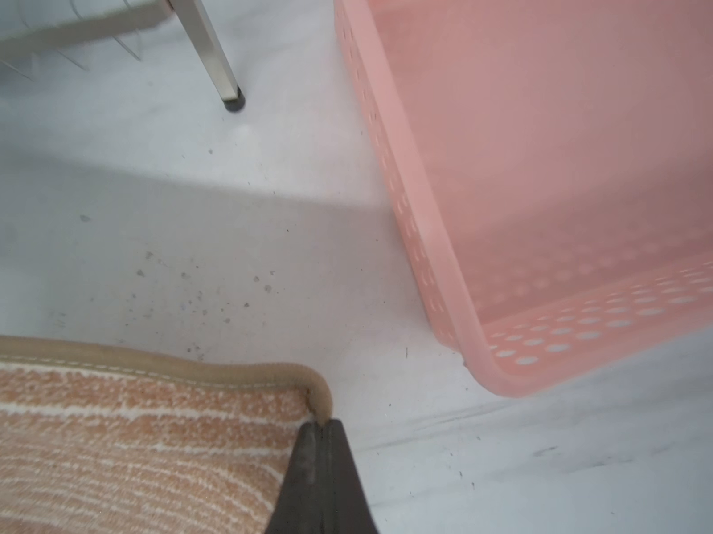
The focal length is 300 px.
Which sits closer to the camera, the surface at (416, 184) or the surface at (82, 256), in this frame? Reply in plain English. I'd say the surface at (416, 184).
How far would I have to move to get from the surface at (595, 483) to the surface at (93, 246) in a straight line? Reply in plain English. I'd say 36.2 cm.
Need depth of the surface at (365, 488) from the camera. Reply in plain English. I'd estimate 19.1 cm.
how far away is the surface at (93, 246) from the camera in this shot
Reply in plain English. It's roughly 19.3 cm from the lens.
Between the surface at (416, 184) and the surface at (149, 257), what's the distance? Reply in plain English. My estimate is 18.4 cm.
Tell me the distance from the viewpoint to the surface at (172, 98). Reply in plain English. Roughly 21.0 cm.
